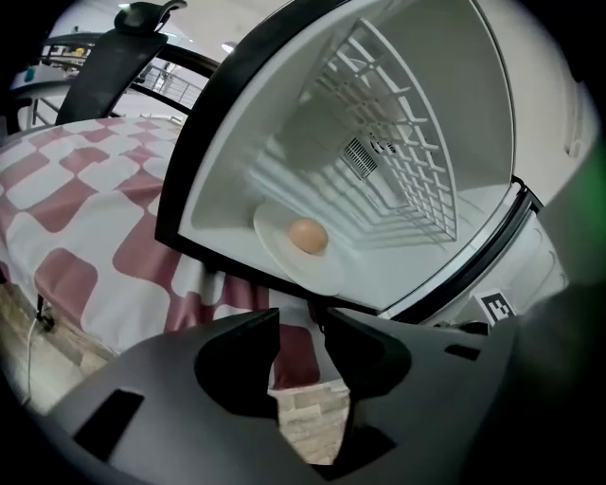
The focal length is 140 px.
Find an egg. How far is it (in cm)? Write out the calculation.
Location: (308, 235)
Endpoints: (291, 224), (325, 246)
Size in the image = sqrt((325 - 291)^2 + (246 - 224)^2) = 40 px
Real size: about 5.0 cm
Depth = focal length * real size / size in the image = 140 * 5.0 / 40 = 17.5 cm
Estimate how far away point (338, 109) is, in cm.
20.5
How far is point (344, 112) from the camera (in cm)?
20.9
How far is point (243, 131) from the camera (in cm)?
8.1
